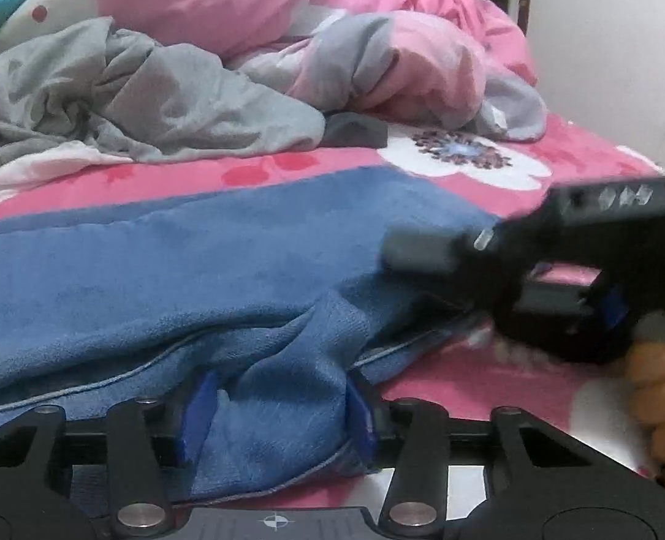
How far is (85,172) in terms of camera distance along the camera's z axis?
0.39 m

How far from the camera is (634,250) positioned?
139 millimetres

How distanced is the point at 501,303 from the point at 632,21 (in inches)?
74.39

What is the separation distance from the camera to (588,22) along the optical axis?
1545 millimetres

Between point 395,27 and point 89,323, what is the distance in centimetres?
50.6

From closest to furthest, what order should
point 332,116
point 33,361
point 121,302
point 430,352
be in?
point 33,361
point 121,302
point 430,352
point 332,116

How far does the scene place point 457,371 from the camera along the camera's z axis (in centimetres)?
19.5

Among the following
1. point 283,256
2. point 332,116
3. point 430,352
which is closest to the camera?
point 430,352

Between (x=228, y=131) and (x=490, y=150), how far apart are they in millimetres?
348

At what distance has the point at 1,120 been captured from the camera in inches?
13.43

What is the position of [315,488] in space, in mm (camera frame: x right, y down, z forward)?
(-4, 69, 134)

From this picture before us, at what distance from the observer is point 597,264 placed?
0.485 feet

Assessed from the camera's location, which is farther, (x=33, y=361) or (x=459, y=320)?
(x=459, y=320)

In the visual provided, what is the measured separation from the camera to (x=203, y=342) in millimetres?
147

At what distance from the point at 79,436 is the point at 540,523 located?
90mm

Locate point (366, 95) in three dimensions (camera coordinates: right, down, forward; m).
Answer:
(0.049, -0.228, 0.576)

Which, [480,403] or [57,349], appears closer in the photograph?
[57,349]

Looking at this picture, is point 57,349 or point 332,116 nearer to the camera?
point 57,349

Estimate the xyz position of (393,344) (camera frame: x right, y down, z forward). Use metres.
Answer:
(0.025, 0.030, 0.182)

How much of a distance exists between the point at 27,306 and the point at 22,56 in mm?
383

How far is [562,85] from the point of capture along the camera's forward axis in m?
1.78

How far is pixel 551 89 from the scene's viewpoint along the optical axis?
72.77 inches

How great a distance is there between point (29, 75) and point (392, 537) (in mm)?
497
